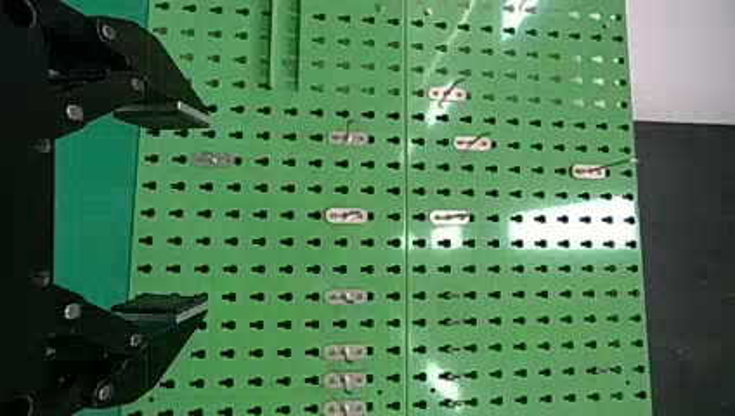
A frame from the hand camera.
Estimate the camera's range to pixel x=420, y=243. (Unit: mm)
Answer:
~820 mm
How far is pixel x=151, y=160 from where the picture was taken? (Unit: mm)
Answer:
~785 mm
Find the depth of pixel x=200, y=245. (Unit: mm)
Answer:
~759 mm
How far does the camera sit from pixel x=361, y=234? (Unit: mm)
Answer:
~792 mm
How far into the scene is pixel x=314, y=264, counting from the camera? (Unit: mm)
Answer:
~775 mm
